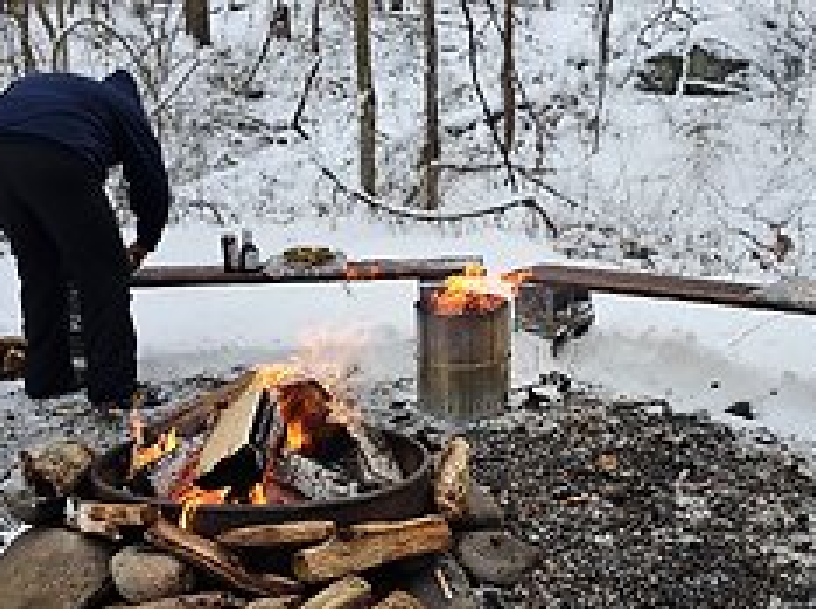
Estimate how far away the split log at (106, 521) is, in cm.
423.8
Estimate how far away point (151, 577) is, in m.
4.047
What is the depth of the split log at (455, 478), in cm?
468.8
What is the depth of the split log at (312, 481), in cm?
459.4
